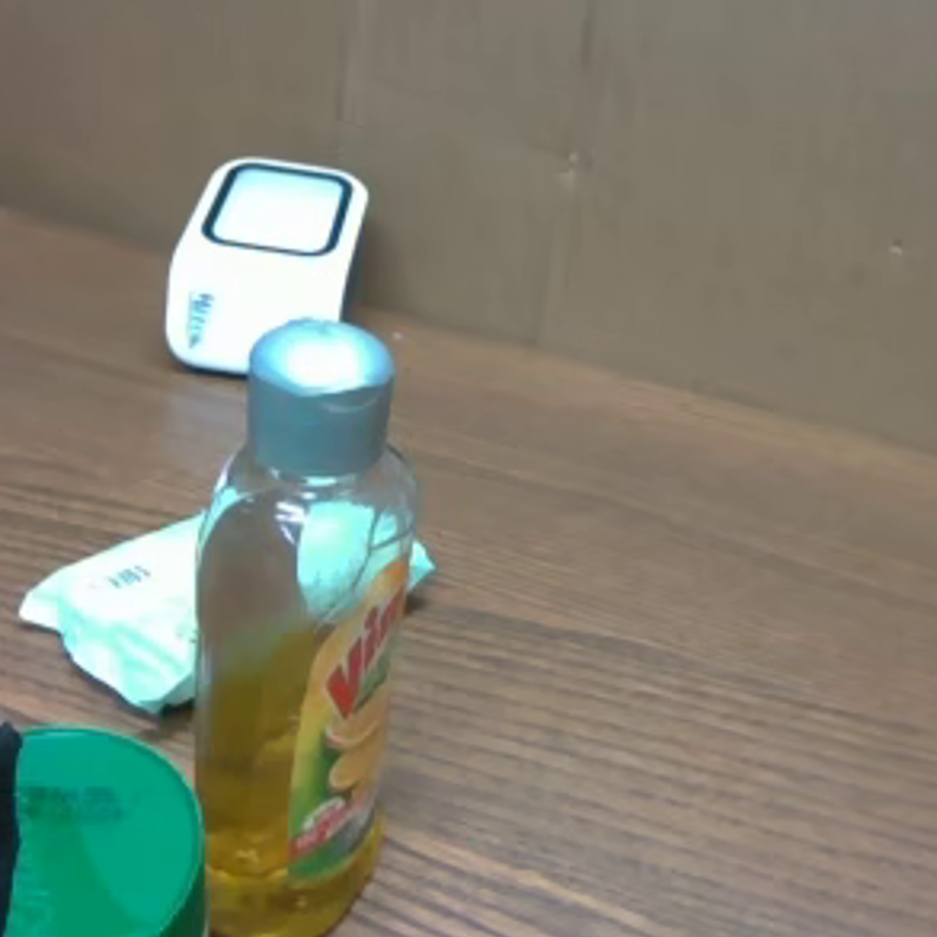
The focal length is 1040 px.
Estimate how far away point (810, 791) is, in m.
0.352
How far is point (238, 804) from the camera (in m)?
0.246
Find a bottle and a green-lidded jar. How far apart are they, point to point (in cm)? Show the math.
Bottle: at (318, 497), depth ≈ 22.5 cm
Green-lidded jar: at (110, 887), depth ≈ 18.9 cm
Difference in the image plane ≈ 7.5 cm
Depth difference = 22.5 - 18.9 = 3.6 cm
Total distance = √(difference in the image plane² + depth difference²) = √(7.5² + 3.6²) = 8.3 cm
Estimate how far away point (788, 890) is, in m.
0.314
